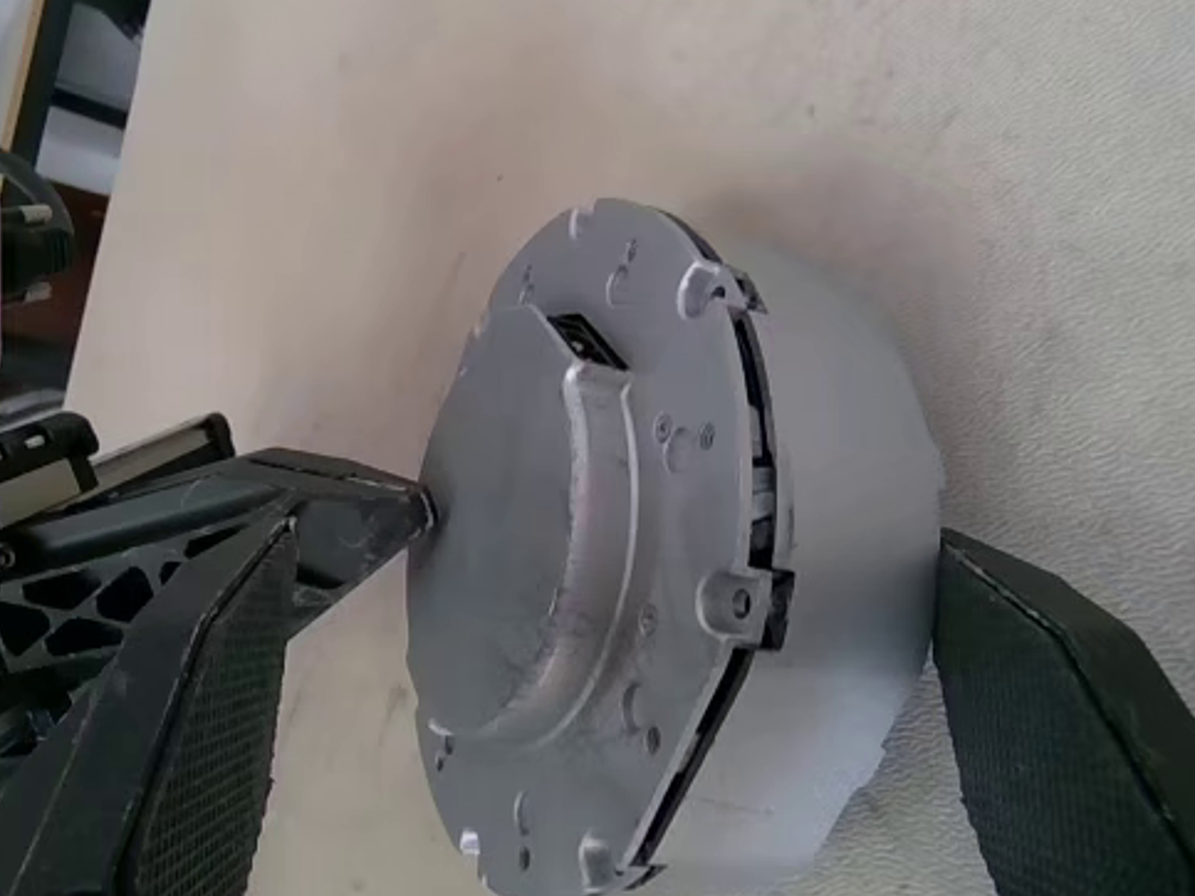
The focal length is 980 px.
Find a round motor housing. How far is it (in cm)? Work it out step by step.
Position in the image: (676, 570)
Edges: (643, 891), (703, 237)
Apparent span = sqrt((703 - 643)^2 + (891 - 237)^2) = 657 px
Real span: about 6.6 cm
Distance = focal length * real span / apparent span = 980 * 6.6 / 657 = 9.8 cm
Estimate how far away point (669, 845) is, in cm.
9.1
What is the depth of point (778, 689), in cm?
8.7
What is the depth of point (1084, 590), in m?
0.102
